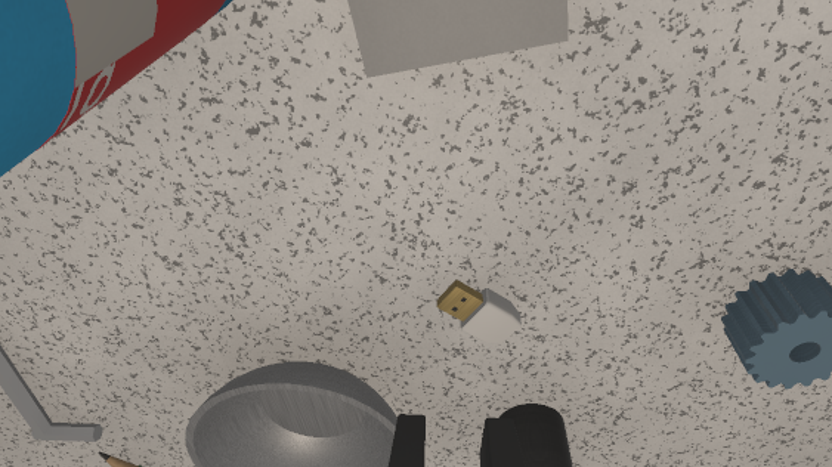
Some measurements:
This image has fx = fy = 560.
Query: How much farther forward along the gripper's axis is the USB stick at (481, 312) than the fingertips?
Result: ~5.9 cm.
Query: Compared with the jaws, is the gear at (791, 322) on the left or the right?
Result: Right.
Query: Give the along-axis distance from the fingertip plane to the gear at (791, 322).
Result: ~4.5 cm.
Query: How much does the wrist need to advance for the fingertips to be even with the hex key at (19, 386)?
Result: ~6.9 cm.
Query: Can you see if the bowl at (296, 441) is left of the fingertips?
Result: Yes.
